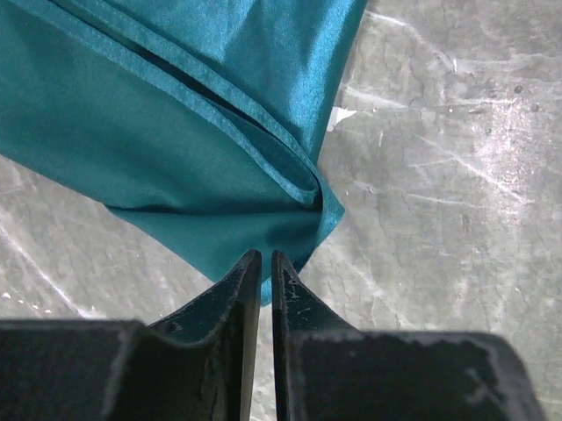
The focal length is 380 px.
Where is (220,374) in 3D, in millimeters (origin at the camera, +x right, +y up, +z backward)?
(-9, -26, -59)

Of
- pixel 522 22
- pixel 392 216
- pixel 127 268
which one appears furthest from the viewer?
pixel 127 268

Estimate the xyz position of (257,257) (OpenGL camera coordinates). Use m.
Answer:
(-0.008, -0.017, -0.138)

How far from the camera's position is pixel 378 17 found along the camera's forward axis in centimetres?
14.4

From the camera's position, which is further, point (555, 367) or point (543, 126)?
point (555, 367)

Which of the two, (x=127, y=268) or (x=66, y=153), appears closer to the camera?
(x=66, y=153)

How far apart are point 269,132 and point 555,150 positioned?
0.373 ft

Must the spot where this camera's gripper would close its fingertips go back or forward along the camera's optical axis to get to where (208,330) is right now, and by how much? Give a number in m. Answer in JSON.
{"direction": "back", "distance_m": 0.075}

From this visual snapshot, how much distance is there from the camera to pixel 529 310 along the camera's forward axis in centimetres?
17.1

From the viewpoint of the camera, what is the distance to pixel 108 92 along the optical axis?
0.557 feet

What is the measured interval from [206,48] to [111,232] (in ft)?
0.36

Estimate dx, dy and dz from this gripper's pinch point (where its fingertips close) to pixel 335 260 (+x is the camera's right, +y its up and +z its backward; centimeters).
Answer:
(3.3, -0.6, -3.4)

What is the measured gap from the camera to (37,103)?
0.585 feet

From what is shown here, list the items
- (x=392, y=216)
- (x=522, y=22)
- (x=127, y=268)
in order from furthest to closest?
(x=127, y=268), (x=392, y=216), (x=522, y=22)

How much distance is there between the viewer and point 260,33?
0.15 meters

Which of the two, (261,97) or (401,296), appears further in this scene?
(401,296)

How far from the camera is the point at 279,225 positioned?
6.63 inches

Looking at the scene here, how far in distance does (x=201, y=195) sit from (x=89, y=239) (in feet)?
0.27

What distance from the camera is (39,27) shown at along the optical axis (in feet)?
0.55

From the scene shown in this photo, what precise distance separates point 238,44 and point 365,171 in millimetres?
75

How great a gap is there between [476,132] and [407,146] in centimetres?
2.7

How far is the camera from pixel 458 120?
15.0 cm

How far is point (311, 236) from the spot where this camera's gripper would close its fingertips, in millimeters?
29

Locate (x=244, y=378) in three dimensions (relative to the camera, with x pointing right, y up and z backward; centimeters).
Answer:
(-0.9, -4.1, -9.3)

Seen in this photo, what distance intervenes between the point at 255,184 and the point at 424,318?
0.343ft

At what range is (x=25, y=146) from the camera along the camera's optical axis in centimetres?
18.6

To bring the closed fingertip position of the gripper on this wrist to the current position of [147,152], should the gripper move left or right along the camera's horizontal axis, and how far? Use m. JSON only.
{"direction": "left", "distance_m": 0.056}
